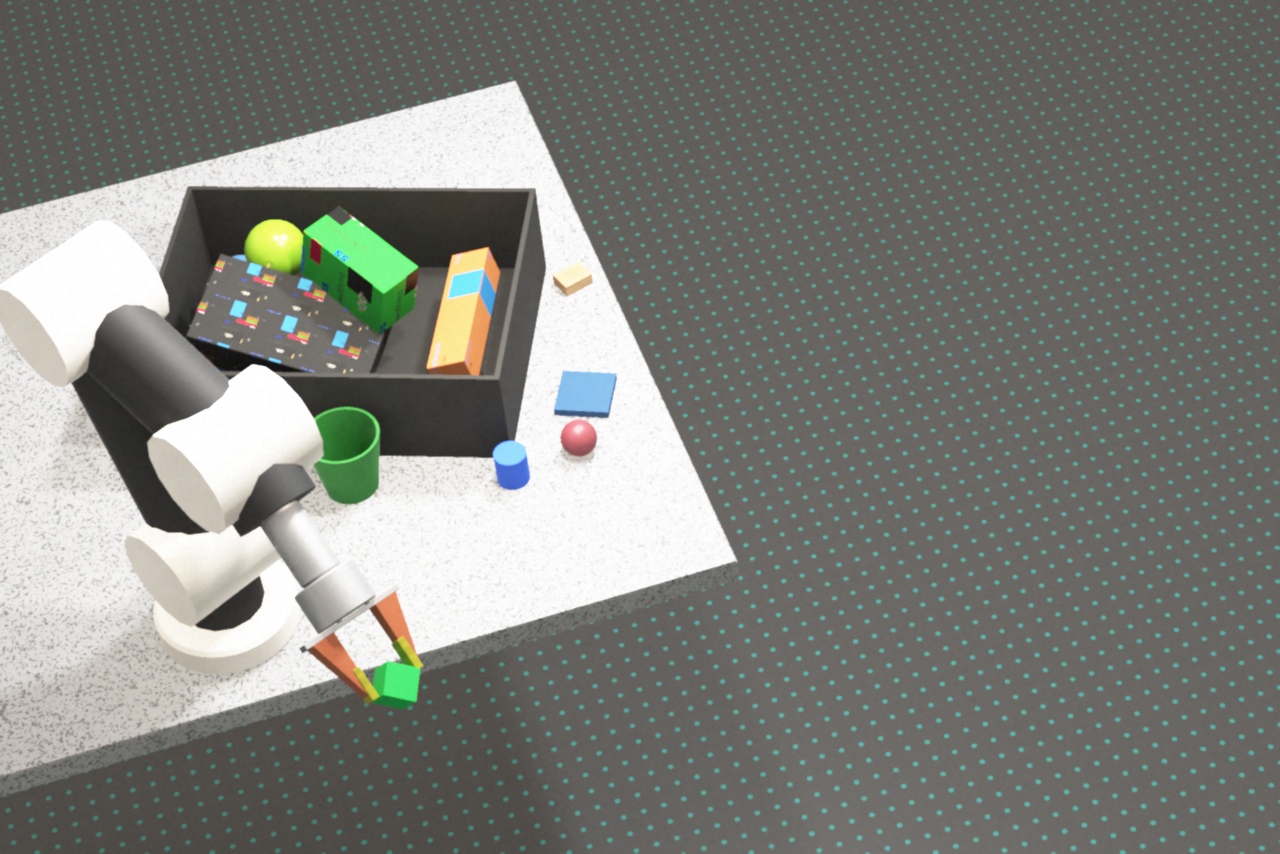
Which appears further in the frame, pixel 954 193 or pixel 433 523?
pixel 954 193

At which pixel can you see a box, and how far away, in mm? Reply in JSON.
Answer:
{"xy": [464, 314], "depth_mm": 2776}

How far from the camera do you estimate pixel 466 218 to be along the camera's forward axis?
9.469 feet

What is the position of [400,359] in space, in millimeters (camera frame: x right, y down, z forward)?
(-267, -75, 2846)

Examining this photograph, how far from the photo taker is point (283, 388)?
92.32 inches

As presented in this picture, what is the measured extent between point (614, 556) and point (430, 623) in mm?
201

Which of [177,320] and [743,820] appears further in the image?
[743,820]

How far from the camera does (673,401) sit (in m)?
3.794

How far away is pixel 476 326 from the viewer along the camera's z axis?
2770 mm

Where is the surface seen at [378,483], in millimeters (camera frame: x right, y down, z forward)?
(-278, 60, 2717)

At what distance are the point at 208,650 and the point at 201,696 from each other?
47 millimetres

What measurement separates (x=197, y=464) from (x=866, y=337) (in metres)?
1.737

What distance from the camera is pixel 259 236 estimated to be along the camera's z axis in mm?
2821

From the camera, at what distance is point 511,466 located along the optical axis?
2673 millimetres

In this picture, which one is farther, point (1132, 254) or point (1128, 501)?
point (1132, 254)

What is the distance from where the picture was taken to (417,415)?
2698 millimetres

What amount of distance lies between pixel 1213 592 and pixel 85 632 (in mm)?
1593

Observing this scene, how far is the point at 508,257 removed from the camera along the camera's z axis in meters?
2.924
